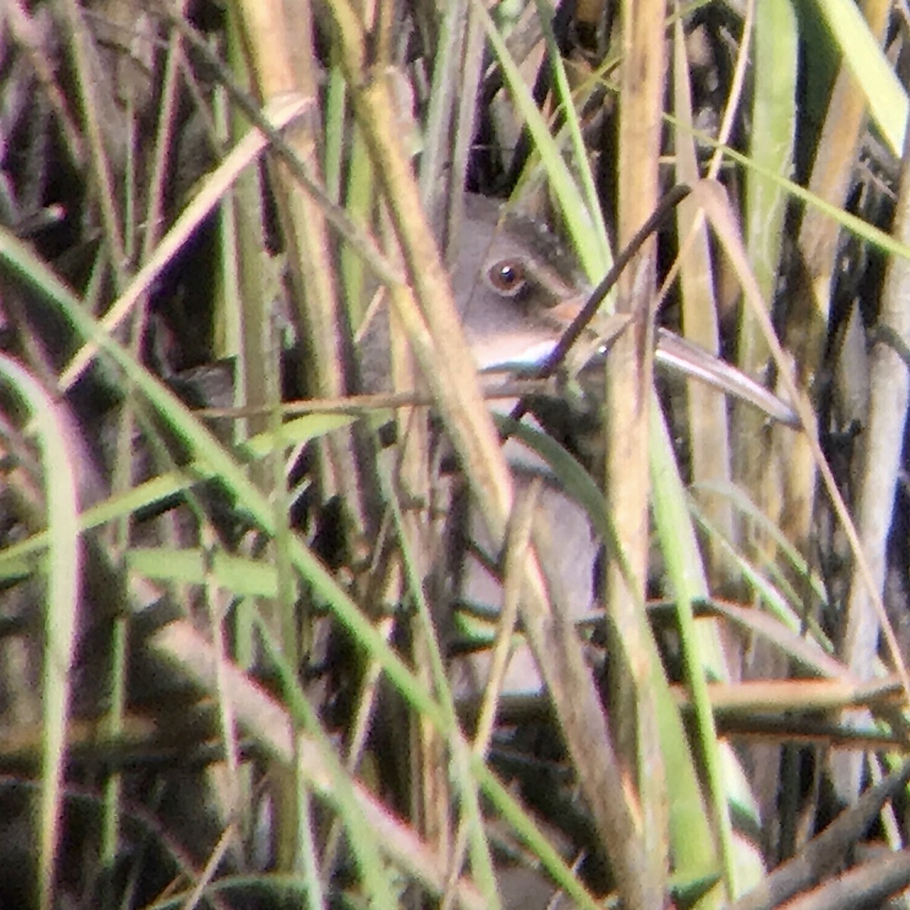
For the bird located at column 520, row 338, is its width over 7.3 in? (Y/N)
N

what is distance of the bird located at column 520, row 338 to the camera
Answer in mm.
about 554 mm

